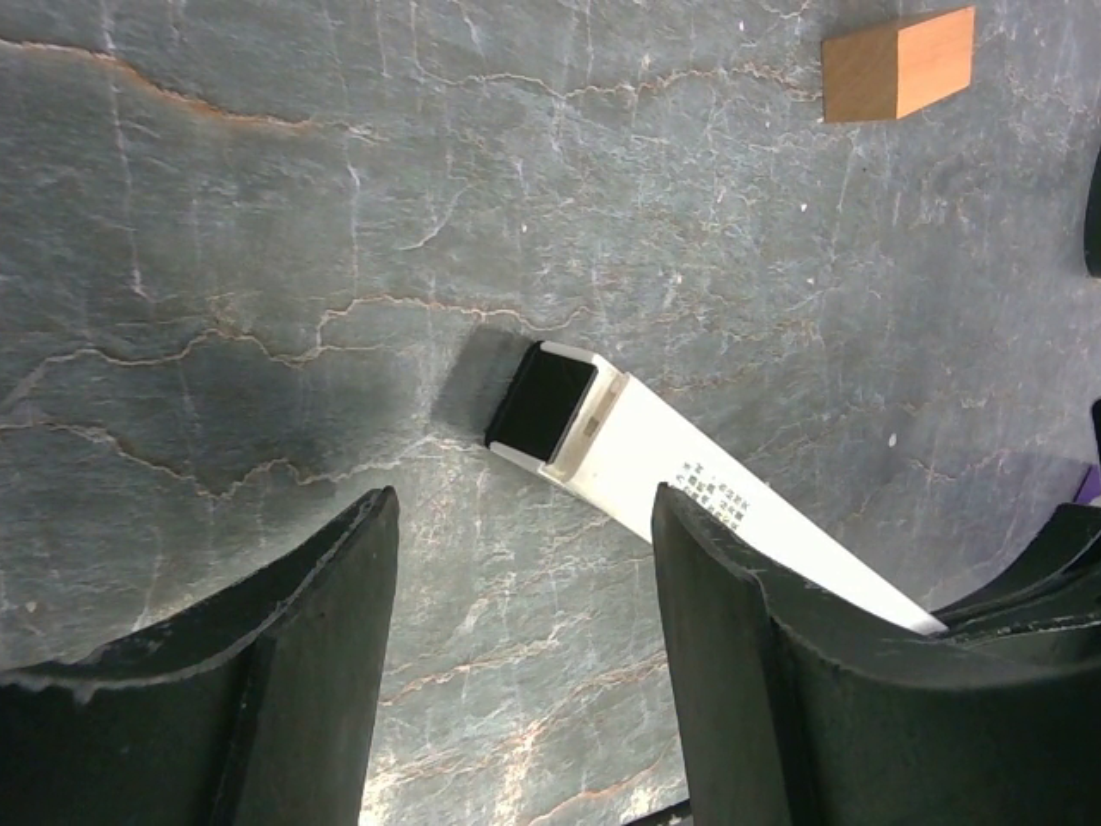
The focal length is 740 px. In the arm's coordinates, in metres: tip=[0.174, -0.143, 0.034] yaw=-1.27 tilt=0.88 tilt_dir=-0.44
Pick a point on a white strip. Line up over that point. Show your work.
White strip: at (633, 448)
Going straight down, the gripper lands at: (443, 471)
Gap right in the picture ≈ 0.032 m
Gap up in the picture ≈ 0.006 m
Picture right, in the arm's axes = (cos(yaw), sin(yaw)) = (cos(-1.27), sin(-1.27)) = (0.296, -0.955)
Picture up, in the arm's axes = (-sin(yaw), cos(yaw)) = (0.955, 0.296)
Move = gap right · picture right + gap up · picture up = 0.032 · (0.296, -0.955) + 0.006 · (0.955, 0.296) = (0.015, -0.029) m
Goal = tip + move = (0.174, -0.143) + (0.015, -0.029) = (0.189, -0.172) m
Length of the move = √(0.015² + (-0.029)²) = 0.033 m
Lined up before moving (within 0.02 m)? 0.033 ≥ 0.02, so no
